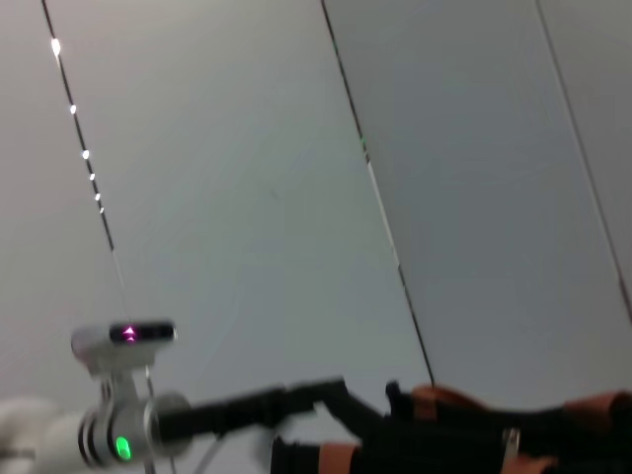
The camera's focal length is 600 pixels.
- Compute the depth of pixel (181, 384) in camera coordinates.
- The z-distance from the camera to pixel (181, 384) is 0.821 m.
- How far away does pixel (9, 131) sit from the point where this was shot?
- In this image, the depth of pixel (9, 131) is roughly 0.779 m.
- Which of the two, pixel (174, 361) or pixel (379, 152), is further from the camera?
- In terms of distance to the camera, between pixel (174, 361) and pixel (379, 152) the larger belongs to pixel (379, 152).
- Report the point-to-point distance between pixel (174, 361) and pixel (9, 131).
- distance from pixel (174, 361) to pixel (9, 131) is roughly 0.369 m
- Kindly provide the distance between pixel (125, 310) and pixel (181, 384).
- The straight-line distance between pixel (125, 310) and pixel (181, 384) is 0.126 m.
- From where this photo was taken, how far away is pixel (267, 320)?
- From the lens, pixel (267, 320) is about 0.874 m away.
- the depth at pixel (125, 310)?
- The distance between the lens and pixel (125, 310) is 0.806 m.
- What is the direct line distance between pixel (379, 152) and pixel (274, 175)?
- Pixel (379, 152) and pixel (274, 175) are 0.187 m apart.
